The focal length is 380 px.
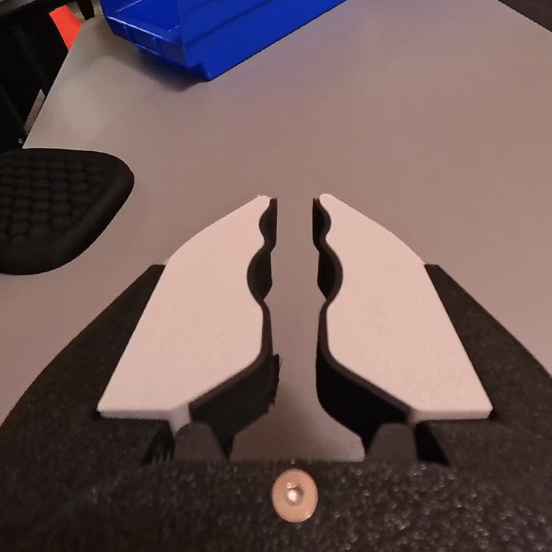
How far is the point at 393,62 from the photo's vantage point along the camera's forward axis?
361mm

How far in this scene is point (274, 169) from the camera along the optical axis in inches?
12.16

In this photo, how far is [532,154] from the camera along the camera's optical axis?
25.7 cm

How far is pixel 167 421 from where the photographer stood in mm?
67

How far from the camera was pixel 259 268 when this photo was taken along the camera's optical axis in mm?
98

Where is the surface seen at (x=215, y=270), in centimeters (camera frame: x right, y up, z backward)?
(-1.4, 0.2, -9.5)

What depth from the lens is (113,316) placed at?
0.084 meters

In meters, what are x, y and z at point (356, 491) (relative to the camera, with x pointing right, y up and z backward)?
(0.011, -0.027, -0.054)

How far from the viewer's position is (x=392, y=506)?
52mm

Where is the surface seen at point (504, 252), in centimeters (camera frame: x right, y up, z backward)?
(13.7, 1.6, -22.2)

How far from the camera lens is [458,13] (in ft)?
1.281

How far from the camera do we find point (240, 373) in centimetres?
7.2
